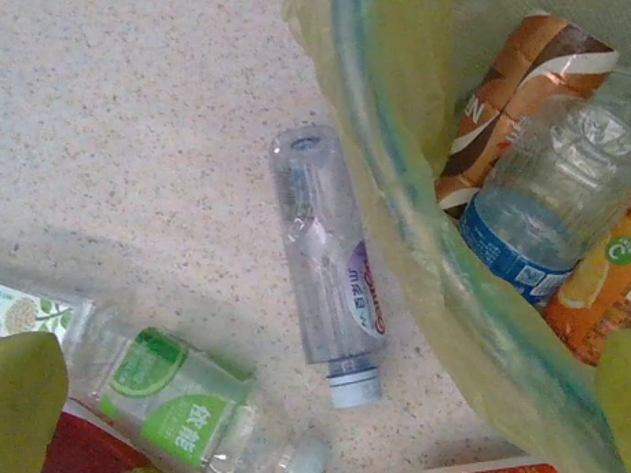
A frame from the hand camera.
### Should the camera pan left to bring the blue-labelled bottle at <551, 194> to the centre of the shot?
No

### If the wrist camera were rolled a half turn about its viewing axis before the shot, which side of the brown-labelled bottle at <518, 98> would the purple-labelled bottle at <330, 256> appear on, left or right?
Right

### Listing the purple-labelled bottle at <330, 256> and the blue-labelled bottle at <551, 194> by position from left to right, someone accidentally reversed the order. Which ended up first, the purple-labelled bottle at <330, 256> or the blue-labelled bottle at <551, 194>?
The blue-labelled bottle

